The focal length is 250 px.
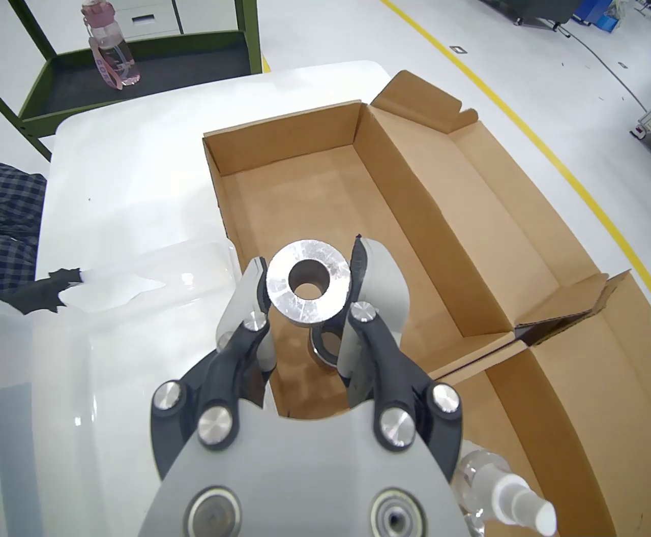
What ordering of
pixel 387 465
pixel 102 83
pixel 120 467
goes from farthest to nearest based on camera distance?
1. pixel 102 83
2. pixel 120 467
3. pixel 387 465

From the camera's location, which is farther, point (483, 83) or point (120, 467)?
point (483, 83)

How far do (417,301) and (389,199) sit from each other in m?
0.136

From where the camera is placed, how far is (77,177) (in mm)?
324

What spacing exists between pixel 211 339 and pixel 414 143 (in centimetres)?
33.9

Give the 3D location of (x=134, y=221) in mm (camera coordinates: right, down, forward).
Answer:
(-235, -47, 302)

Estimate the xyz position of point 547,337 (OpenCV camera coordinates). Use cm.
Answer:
(19.1, 6.6, 18.8)

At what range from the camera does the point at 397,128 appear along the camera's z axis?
310 mm

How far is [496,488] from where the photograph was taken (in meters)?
0.118

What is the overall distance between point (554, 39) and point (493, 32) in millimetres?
771

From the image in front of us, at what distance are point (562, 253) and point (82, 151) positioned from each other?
72.0 centimetres

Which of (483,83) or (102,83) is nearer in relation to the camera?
(102,83)

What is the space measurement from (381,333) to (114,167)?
1.414 ft

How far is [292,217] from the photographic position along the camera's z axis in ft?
1.016

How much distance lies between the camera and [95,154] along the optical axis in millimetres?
341

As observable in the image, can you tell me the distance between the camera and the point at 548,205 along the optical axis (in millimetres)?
339

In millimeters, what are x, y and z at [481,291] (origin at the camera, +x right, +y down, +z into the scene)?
(153, 31, 222)

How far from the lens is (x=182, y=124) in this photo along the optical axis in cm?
37.0

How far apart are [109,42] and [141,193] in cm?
65.7

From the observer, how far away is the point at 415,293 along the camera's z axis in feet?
0.909

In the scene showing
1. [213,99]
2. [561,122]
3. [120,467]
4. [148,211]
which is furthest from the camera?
[561,122]

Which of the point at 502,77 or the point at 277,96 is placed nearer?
the point at 277,96

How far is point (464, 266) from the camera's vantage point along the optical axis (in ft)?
0.771
